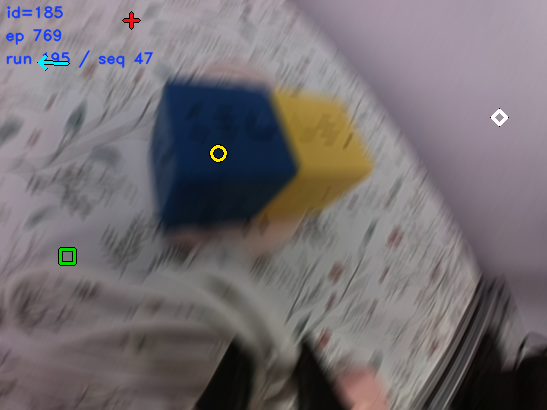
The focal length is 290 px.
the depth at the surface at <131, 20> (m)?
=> 0.260 meters.
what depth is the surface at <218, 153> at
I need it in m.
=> 0.122 meters.
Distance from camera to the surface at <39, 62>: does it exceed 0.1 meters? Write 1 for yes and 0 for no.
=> 1
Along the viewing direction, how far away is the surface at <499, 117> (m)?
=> 0.323 meters.
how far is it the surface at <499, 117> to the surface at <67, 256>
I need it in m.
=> 0.513 meters.
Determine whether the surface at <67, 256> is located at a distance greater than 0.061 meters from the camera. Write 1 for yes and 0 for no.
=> 1
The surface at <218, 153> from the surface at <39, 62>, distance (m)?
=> 0.224 meters.
